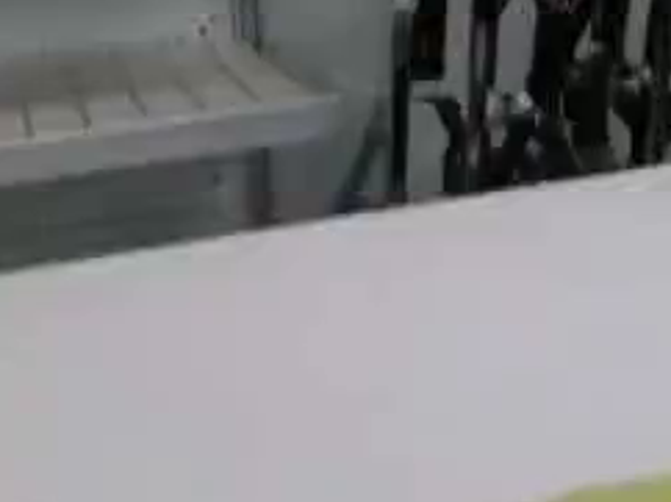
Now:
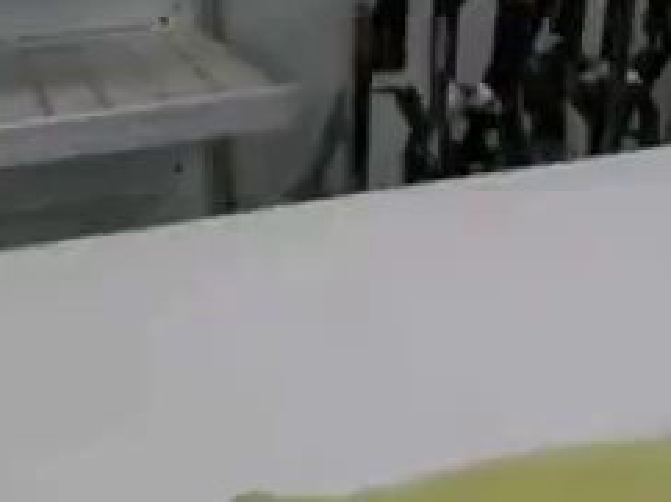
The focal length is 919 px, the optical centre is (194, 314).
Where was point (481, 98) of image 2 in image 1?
[520, 107]
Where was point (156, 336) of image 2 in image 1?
[196, 351]
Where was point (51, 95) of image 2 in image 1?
[91, 107]
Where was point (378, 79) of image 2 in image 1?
[417, 87]
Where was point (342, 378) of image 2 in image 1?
[379, 393]
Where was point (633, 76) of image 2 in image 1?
out of view
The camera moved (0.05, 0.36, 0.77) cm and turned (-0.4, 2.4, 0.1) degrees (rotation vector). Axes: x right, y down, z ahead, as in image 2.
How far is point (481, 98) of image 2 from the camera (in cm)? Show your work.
Match in image 1: (520, 107)
Lens distortion: small
Corrected for the turn = (520, 107) rotated by (0.4, -2.4, -0.1) degrees = (477, 103)
Parallax in y = 103 - 98 = 5 px, too small to triangulate
Depth ~ 102.6 cm
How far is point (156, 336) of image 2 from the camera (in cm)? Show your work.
Match in image 1: (196, 351)
Lens distortion: small
Corrected for the turn = (196, 351) rotated by (0.4, -2.4, -0.1) degrees = (158, 345)
Parallax in y = 345 - 336 = 9 px, too small to triangulate
Depth ~ 35.6 cm
